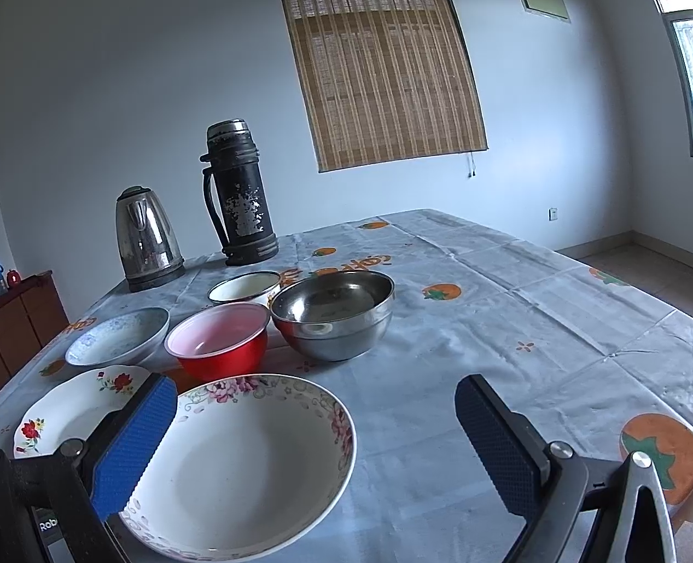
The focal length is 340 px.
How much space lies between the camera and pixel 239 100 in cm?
173.8

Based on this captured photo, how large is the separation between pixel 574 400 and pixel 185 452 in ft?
1.028

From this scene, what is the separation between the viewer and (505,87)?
1.945 m

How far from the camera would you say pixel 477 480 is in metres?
0.174

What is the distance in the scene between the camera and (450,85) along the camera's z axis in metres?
1.909

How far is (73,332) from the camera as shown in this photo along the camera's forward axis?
19.85 inches

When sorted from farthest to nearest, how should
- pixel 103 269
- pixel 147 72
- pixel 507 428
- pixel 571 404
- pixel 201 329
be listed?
pixel 103 269 → pixel 147 72 → pixel 201 329 → pixel 571 404 → pixel 507 428

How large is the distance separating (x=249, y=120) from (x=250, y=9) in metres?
0.794

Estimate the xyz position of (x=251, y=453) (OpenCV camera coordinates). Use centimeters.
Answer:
(-6.8, 13.0, 22.1)

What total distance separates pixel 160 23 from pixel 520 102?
2.575 meters

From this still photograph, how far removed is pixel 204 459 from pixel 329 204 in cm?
192.8

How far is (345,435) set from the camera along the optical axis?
20.4 centimetres

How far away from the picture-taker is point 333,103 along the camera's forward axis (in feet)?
6.144

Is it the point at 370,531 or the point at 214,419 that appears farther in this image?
the point at 214,419

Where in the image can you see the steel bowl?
[332, 312]

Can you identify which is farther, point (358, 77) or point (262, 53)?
point (358, 77)

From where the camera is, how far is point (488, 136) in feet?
6.716

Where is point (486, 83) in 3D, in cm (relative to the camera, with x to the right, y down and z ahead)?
(101.9, -137.5, 192.2)
